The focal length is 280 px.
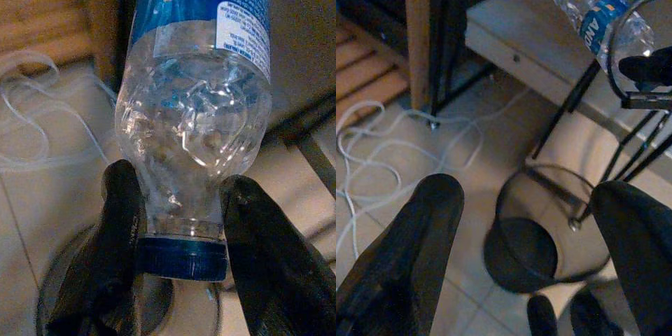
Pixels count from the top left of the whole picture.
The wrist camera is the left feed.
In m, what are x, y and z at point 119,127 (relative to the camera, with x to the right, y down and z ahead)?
(-0.019, -0.016, 0.110)

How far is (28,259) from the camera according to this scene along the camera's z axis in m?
0.63

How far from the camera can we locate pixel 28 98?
28.97 inches

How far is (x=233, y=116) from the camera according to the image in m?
0.10

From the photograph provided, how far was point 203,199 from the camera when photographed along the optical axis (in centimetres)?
9.8

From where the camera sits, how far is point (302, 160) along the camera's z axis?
2.564 feet

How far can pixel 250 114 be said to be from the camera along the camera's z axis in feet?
0.35

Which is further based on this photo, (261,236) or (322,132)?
(322,132)

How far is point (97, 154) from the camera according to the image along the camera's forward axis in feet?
2.37

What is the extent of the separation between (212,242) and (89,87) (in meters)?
0.77

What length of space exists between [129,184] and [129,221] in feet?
0.07

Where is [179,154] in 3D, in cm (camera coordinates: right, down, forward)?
(0.4, -0.5, 10.0)

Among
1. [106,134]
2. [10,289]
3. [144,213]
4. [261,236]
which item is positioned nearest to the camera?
[261,236]

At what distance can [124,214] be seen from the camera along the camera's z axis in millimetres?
74

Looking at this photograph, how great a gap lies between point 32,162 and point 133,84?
0.67 meters

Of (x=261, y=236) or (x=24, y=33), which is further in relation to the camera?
(x=24, y=33)

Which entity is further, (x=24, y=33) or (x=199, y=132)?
(x=24, y=33)

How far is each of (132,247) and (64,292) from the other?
0.058 feet

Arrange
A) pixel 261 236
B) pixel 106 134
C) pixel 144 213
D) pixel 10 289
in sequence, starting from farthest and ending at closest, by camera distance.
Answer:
pixel 106 134, pixel 10 289, pixel 144 213, pixel 261 236

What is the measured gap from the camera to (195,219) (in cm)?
9.5

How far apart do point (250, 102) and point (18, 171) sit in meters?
0.70

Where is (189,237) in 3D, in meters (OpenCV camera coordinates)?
(0.007, 0.022, 0.091)
